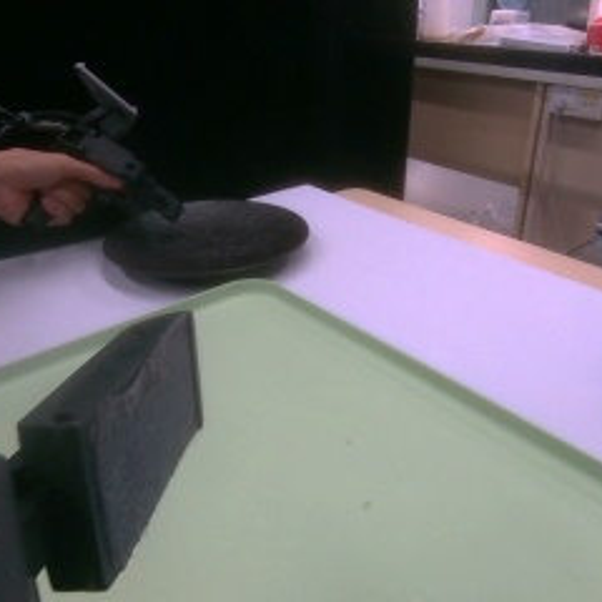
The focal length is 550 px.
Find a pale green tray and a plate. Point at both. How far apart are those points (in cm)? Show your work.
Pale green tray: pixel (364, 490), depth: about 29.7 cm
Plate: pixel (229, 239), depth: about 59.5 cm
Gap in the image plane: about 22.3 cm
Depth gap = 59.5 - 29.7 = 29.8 cm
Distance = sqrt(gap in the image plane^2 + depth gap^2) = sqrt(22.3^2 + 29.8^2) = 37.2 cm
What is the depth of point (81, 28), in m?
0.707
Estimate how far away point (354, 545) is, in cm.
26.8
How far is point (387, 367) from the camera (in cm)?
39.6
